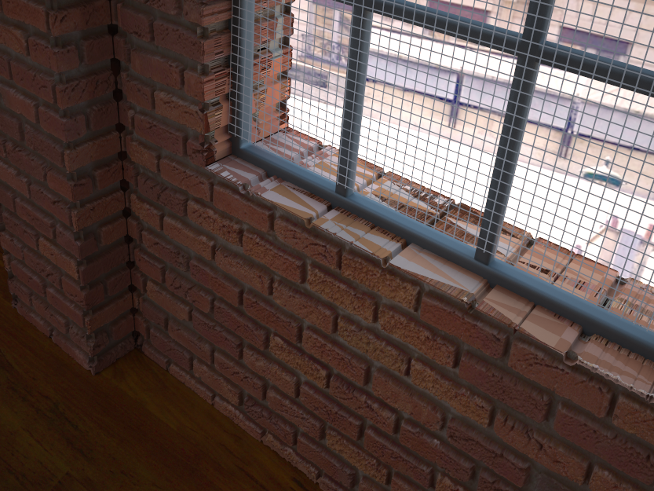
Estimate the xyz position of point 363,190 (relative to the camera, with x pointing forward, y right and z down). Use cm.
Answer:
(141, 8, -11)

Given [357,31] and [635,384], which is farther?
[357,31]

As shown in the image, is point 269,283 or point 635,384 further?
point 269,283

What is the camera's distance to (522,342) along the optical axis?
112 cm

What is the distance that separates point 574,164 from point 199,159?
12.4 feet

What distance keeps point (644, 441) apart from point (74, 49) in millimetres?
1244

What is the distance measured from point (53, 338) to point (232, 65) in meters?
1.02

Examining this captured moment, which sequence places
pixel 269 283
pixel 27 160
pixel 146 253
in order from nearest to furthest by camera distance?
pixel 269 283 → pixel 27 160 → pixel 146 253

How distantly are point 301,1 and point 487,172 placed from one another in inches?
74.2

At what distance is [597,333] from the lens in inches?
43.8

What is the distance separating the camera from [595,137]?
4.50 m

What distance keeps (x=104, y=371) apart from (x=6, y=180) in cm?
56

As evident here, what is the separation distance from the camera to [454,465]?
135cm

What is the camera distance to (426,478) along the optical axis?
1.42 metres

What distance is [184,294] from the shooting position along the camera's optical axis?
170 centimetres

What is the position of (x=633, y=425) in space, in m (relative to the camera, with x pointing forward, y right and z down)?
(1.05, 0.45, 0.26)

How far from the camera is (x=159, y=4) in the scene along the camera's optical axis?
1.30 metres

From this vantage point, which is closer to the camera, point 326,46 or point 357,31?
point 357,31

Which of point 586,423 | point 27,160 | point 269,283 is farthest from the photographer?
point 27,160

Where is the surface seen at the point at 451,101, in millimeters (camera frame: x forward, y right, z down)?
(4856, 897, -1025)

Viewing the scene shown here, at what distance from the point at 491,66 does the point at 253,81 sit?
3.50 meters

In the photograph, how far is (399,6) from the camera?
1070 millimetres

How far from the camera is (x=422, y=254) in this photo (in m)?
1.25
